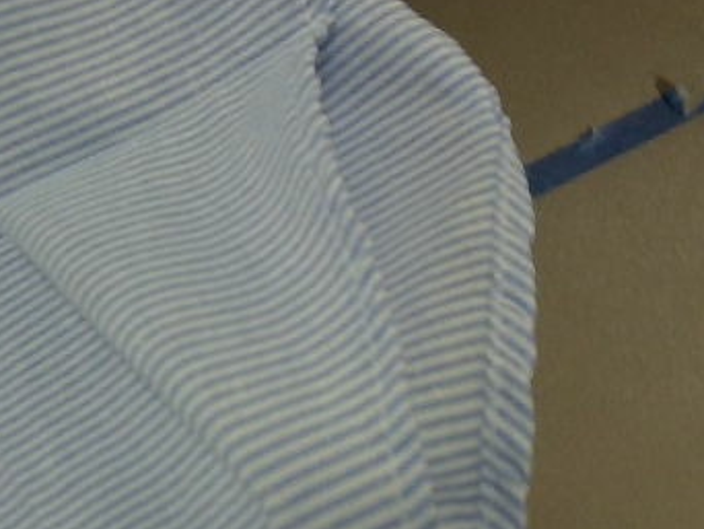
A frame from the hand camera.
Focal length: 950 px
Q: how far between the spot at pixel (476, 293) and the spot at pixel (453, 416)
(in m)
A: 0.02 m or so.
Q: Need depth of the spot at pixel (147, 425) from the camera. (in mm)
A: 166 mm or so.
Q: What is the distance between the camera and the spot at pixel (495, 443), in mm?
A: Around 151 mm.
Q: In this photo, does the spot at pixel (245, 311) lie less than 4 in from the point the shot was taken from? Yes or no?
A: No.
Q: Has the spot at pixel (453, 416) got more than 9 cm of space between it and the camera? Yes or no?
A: Yes.
